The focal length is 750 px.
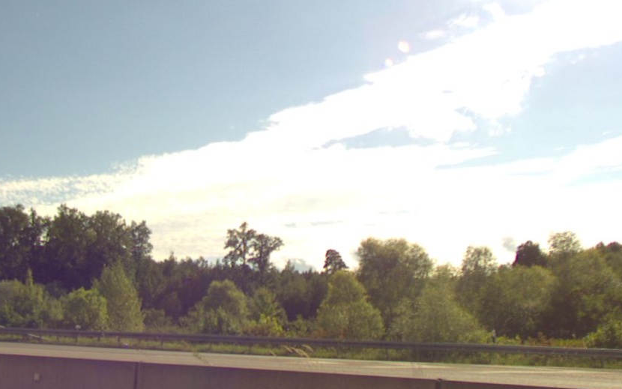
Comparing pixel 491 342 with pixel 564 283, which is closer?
pixel 491 342

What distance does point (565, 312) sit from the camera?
165 feet

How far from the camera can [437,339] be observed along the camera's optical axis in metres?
34.0

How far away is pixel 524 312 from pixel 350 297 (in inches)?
715

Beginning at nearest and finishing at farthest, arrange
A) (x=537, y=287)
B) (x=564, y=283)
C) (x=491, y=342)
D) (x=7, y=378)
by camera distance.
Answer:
(x=7, y=378), (x=491, y=342), (x=564, y=283), (x=537, y=287)

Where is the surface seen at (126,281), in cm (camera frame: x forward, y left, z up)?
(6465, 1629, -735)

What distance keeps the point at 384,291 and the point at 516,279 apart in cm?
1446

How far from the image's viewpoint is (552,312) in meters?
49.2

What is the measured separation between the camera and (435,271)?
158 feet

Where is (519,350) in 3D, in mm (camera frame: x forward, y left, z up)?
(30661, -7914, -5933)

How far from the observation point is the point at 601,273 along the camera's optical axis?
193 feet

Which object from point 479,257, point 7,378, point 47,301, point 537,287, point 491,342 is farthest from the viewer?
point 479,257

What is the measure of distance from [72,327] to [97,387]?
35.5 metres

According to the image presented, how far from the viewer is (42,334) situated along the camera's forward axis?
37517 millimetres

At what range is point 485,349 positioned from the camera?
1211 inches

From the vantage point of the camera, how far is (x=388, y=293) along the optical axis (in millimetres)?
47041

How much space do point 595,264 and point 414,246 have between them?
16.5 metres

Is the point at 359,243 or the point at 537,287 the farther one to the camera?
the point at 537,287

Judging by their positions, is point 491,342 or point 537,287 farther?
point 537,287

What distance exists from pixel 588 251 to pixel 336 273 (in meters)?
27.4

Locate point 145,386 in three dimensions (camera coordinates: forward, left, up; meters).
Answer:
(8.05, 1.82, -2.07)

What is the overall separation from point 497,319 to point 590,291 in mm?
5673

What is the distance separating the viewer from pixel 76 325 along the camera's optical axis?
41.4m
